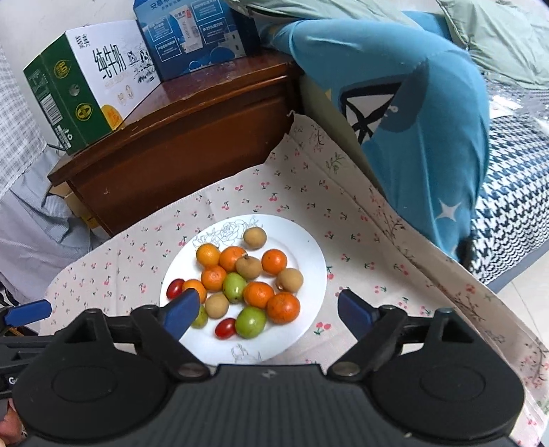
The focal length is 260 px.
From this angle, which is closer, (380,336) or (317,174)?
(380,336)

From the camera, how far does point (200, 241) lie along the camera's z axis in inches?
14.09

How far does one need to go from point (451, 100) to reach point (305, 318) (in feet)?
0.752

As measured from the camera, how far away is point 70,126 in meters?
0.318

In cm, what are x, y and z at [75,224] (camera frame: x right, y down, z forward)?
(-57.2, -0.3, 59.7)

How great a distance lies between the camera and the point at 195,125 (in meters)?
0.397

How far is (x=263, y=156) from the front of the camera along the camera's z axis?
1.544 feet

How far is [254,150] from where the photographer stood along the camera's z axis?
0.457 metres

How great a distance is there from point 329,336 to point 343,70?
267mm

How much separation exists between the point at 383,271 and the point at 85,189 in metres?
0.524

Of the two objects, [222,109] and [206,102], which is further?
[222,109]

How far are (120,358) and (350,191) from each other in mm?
301

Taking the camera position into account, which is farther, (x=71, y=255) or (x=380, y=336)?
(x=71, y=255)

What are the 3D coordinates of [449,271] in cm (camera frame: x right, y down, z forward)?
(15.8, 4.1, 19.5)

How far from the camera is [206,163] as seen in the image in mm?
454

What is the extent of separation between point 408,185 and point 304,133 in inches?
9.12

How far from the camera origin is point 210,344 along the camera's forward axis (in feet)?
0.832

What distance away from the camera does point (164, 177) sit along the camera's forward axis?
0.450 metres

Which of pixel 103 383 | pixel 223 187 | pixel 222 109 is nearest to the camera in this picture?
pixel 103 383

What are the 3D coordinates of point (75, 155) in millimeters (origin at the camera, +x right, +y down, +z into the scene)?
(-351, -124, 355)

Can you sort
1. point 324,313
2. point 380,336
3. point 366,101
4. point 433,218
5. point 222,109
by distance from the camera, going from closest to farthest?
1. point 380,336
2. point 433,218
3. point 366,101
4. point 324,313
5. point 222,109

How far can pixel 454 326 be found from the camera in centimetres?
7.0

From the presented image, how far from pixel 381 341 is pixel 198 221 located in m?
0.374
